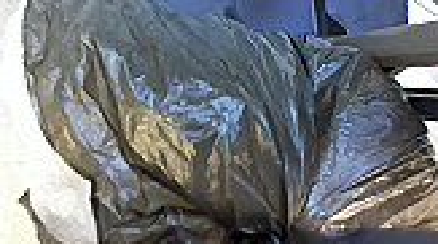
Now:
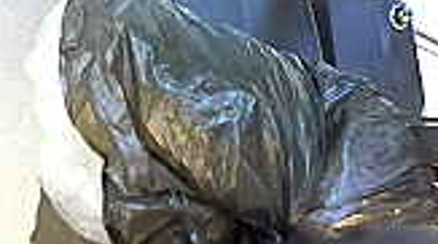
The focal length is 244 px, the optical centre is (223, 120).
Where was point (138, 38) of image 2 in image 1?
[108, 49]
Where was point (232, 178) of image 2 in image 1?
[227, 190]
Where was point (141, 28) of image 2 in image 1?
[109, 36]
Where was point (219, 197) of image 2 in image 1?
[215, 208]
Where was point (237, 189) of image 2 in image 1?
[234, 199]
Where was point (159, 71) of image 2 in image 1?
[137, 84]
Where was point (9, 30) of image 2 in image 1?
out of view
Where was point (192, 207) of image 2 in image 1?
[189, 222]
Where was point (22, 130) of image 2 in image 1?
[3, 125]
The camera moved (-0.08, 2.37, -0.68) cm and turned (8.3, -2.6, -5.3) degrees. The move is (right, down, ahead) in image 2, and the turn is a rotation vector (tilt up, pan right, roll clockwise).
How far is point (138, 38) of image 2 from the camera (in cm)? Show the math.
Match in image 1: (108, 49)
Lens distortion: small
Without the rotation = (108, 49) rotated by (-8.3, 2.6, 5.3) degrees = (130, 78)
Disparity in y = 78 − 38 = 40 px
Pixels from centre = 78 − 120 = -42 px
Depth = (focal length × move down − pixels from centre × move ahead) ÷ disparity = (244 × 2.37 − (-42) × (-0.68)) ÷ 40 = (578.28 − 28.56) ÷ 40 = 549.72 ÷ 40 = 13.7 cm
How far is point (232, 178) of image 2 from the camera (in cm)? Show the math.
Match in image 1: (227, 190)
Lens distortion: small
Without the rotation = (227, 190) rotated by (-8.3, 2.6, 5.3) degrees = (230, 231)
Disparity in y = 231 − 178 = 53 px
Pixels from centre = 231 − 120 = 111 px
Depth = (focal length × move down − pixels from centre × move ahead) ÷ disparity = (244 × 2.37 − 111 × (-0.68)) ÷ 53 = (578.28 − (-75.48)) ÷ 53 = 653.76 ÷ 53 = 12.3 cm
